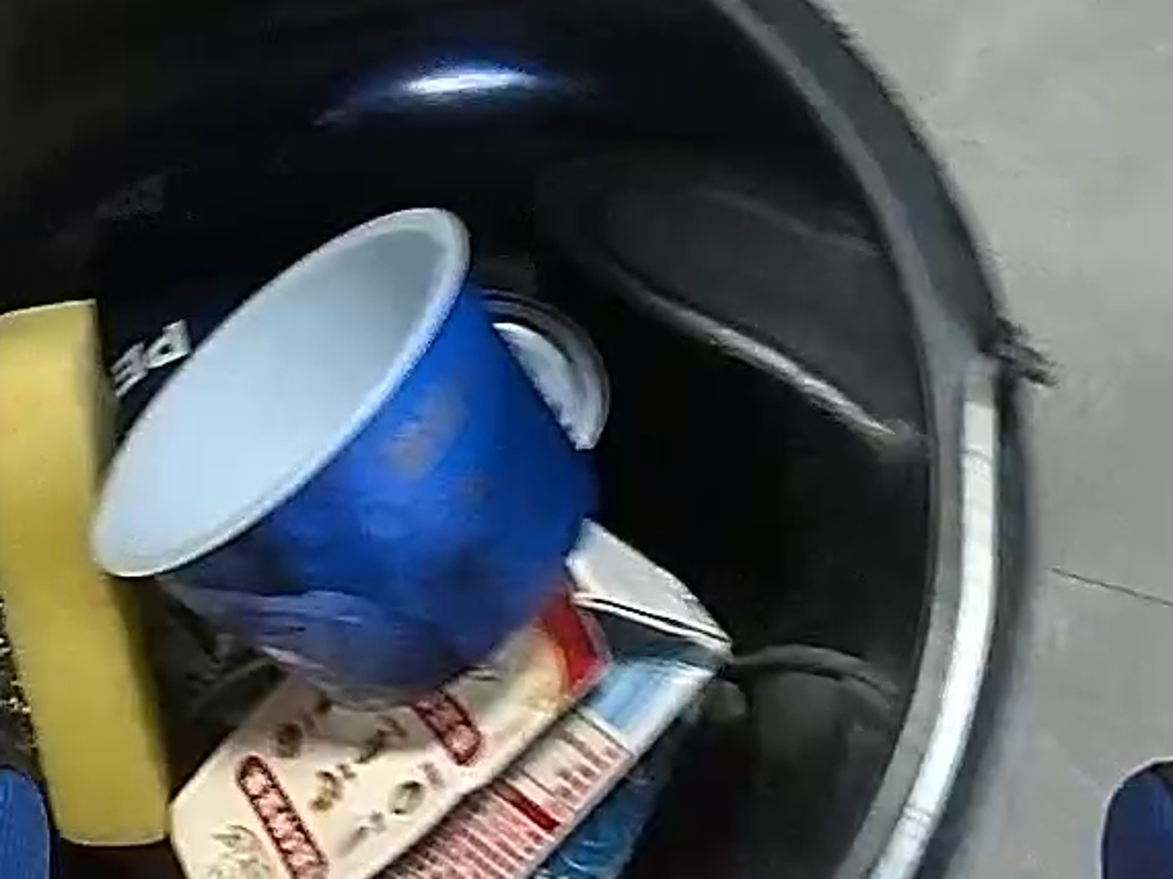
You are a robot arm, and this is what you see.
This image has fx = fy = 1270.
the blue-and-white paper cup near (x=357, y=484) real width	2.7 inches.
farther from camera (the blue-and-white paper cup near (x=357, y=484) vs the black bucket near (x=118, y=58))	The black bucket.
